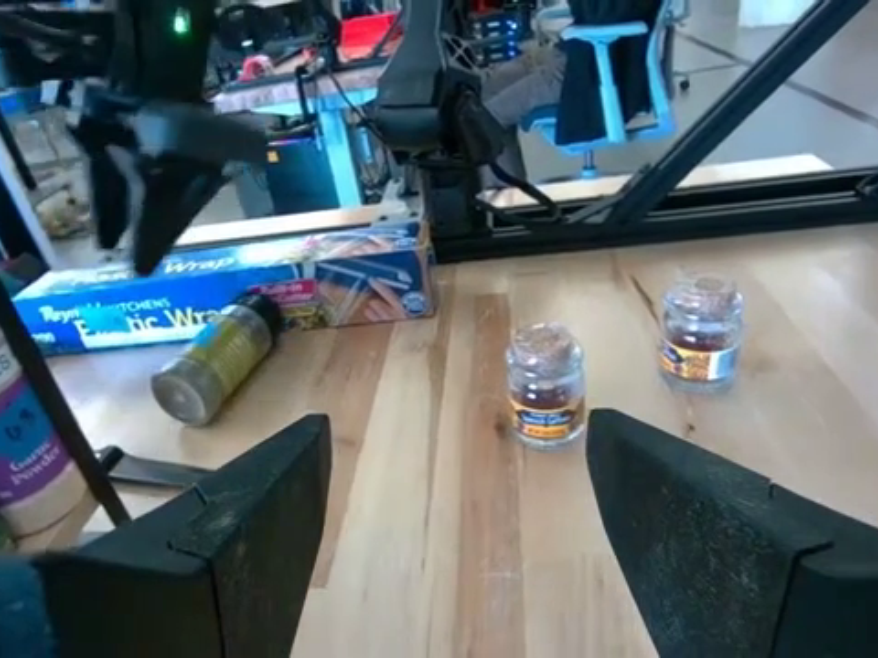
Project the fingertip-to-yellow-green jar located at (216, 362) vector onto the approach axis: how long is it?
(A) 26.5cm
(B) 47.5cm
A
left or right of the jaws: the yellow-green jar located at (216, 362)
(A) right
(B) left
B
